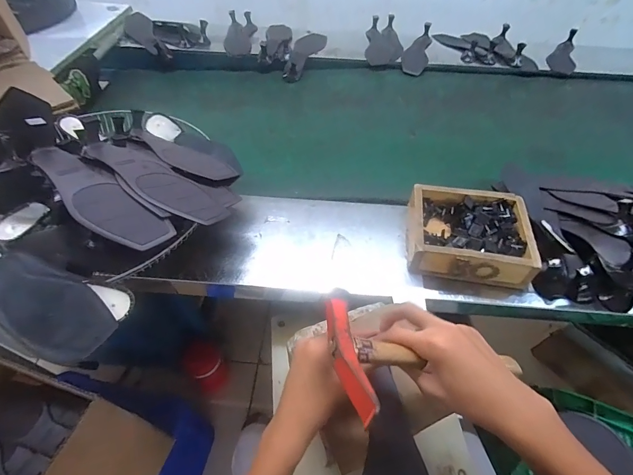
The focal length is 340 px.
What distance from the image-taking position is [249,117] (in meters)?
0.895

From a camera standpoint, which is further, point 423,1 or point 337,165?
point 423,1

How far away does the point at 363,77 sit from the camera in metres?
0.975

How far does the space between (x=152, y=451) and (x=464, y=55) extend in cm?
130.9

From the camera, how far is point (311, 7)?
5.573 feet

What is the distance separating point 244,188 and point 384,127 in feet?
1.222

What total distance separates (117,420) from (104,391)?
40.0cm

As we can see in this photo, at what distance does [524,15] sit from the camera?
5.491ft

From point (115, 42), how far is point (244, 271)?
36.26 inches

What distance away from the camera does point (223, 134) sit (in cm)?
85.0

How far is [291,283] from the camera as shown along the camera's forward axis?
0.549 meters

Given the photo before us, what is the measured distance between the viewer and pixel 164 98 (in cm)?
97.9

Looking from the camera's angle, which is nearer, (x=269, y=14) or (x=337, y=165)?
(x=337, y=165)

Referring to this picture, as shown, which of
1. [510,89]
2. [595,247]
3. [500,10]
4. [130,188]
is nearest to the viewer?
[130,188]

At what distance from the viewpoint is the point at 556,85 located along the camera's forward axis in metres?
0.954

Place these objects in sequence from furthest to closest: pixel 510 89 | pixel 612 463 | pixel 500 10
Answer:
1. pixel 500 10
2. pixel 510 89
3. pixel 612 463

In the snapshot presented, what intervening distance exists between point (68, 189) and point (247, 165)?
1.259 feet

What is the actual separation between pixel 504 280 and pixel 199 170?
0.505 m

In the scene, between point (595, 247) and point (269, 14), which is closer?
point (595, 247)

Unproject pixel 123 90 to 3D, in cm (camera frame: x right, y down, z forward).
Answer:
(-58.3, -44.5, 104.4)

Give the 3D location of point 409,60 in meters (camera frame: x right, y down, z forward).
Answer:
(0.271, -0.520, 1.012)

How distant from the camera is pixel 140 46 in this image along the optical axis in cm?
105.4

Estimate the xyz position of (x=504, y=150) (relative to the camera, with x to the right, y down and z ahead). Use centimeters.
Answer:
(43.6, -20.2, 80.0)
